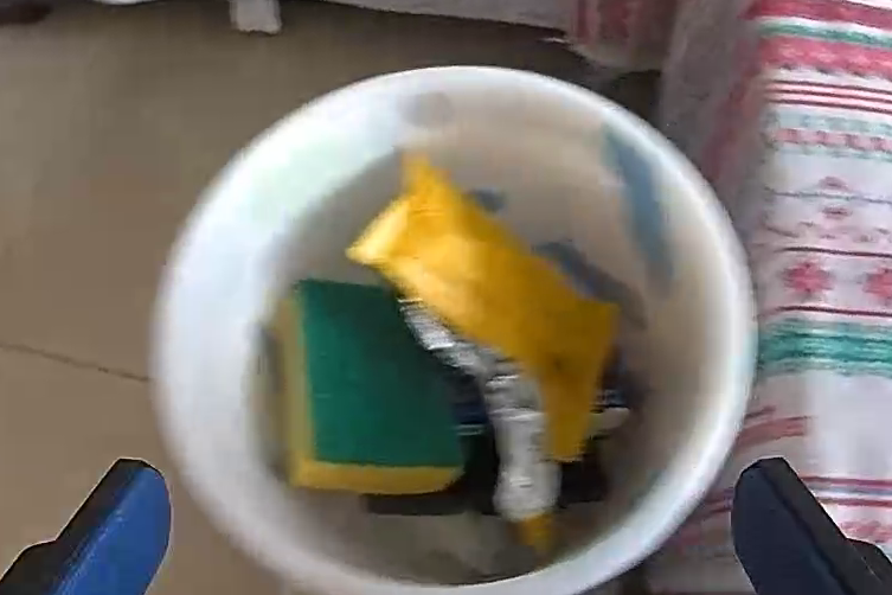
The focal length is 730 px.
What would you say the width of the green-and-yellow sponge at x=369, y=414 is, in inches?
2.5 in.

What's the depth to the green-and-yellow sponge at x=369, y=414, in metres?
0.262 m.

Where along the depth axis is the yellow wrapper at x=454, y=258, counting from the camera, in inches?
10.5 in.

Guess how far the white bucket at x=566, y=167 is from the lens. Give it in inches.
10.6 in.

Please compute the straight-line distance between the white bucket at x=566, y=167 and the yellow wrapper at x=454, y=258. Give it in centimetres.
5.4 cm.

